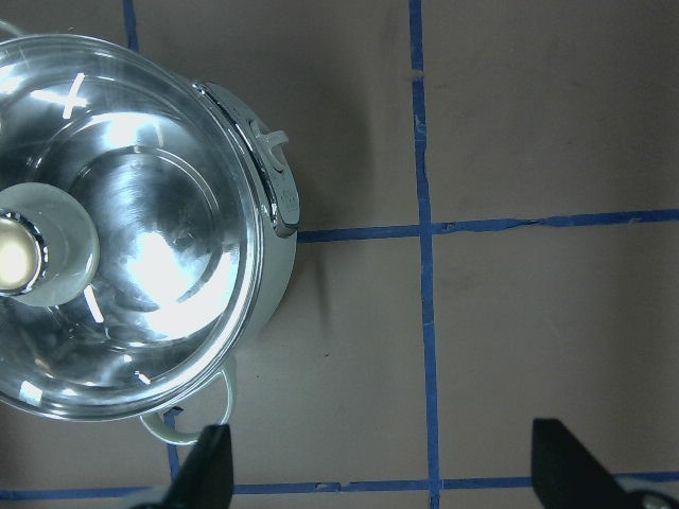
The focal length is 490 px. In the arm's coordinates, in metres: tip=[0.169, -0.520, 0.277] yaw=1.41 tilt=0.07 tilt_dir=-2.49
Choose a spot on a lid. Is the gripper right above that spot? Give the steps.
Lid: pixel (159, 212)
Spot straight below the gripper: (373, 300)
Error right in the picture ≈ -0.162 m
Error up in the picture ≈ 0.080 m
Picture right, in the arm's axes = (cos(yaw), sin(yaw)) = (cos(1.41), sin(1.41)) = (0.160, 0.987)
Picture up, in the arm's axes = (-sin(yaw), cos(yaw)) = (-0.987, 0.160)
Move = error right × picture right + error up × picture up = -0.162 × (0.160, 0.987) + 0.080 × (-0.987, 0.160) = (-0.105, -0.147) m
Target = tip + move = (0.169, -0.520) + (-0.105, -0.147) = (0.064, -0.667) m
Length of the move = √((-0.105)² + (-0.147)²) = 0.181 m
Lined up (within 0.02 m)? 0.181 ≥ 0.02, so no
